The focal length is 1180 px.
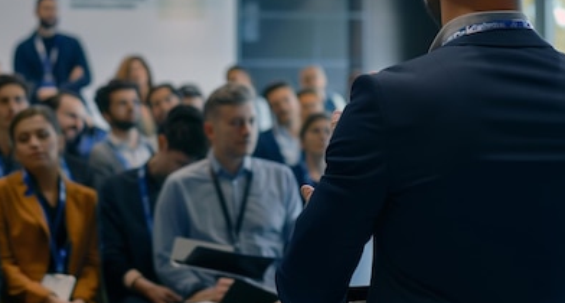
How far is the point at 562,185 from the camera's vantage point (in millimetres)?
1520

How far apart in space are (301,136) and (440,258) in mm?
4723

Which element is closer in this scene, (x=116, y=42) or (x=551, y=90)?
(x=551, y=90)

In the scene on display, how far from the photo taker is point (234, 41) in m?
15.7

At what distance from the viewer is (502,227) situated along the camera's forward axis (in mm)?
1492

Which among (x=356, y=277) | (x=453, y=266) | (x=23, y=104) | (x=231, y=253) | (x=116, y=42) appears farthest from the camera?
(x=116, y=42)

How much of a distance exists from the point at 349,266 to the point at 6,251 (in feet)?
11.3

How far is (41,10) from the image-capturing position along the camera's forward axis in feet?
36.8

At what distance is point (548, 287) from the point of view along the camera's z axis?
152 cm

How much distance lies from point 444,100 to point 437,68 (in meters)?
0.05

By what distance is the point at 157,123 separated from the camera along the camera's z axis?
318 inches

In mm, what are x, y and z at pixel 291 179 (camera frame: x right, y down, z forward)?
(40, 119, 4980)

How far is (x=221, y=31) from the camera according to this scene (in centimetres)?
1560

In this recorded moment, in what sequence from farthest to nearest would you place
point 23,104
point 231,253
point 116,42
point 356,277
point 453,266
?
1. point 116,42
2. point 23,104
3. point 231,253
4. point 356,277
5. point 453,266

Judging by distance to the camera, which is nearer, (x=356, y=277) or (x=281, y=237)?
(x=356, y=277)

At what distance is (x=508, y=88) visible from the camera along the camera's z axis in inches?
60.1

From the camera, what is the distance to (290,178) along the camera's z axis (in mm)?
4988

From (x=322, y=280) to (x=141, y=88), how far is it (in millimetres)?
8179

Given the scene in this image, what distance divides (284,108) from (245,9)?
28.3ft

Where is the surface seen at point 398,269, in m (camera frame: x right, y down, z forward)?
(0.15, 0.15, 1.53)

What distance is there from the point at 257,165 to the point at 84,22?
10.6 metres

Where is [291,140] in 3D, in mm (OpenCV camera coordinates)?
(63, -73, 7930)

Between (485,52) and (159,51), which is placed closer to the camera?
(485,52)
